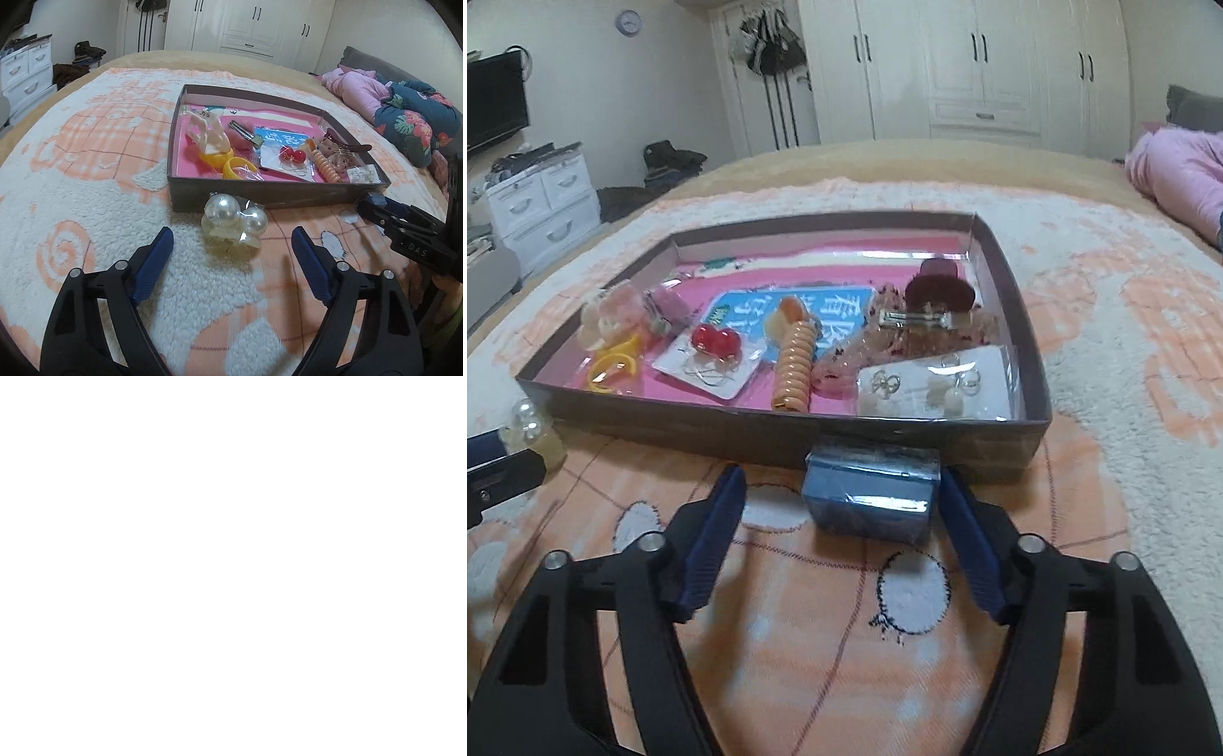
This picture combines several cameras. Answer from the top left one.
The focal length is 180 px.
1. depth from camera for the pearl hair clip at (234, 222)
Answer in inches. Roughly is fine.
~4 in
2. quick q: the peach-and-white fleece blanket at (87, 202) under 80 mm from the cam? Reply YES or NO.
NO
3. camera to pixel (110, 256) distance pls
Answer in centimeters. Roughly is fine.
~10 cm
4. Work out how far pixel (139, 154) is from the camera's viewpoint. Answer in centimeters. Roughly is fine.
~18 cm
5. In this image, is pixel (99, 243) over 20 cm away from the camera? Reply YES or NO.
NO
